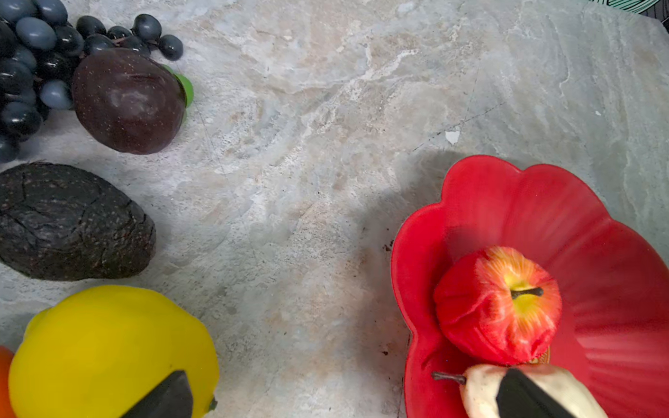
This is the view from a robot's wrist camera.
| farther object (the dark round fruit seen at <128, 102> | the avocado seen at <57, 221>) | dark round fruit |
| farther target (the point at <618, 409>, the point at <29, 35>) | point at <618, 409> |
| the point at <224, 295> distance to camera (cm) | 21.1 |
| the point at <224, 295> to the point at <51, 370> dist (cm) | 9.0 |
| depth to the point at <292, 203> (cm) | 24.8 |
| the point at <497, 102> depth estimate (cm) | 36.2 |
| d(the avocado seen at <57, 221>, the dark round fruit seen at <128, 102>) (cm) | 7.3 |
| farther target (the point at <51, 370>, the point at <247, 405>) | point at <247, 405> |
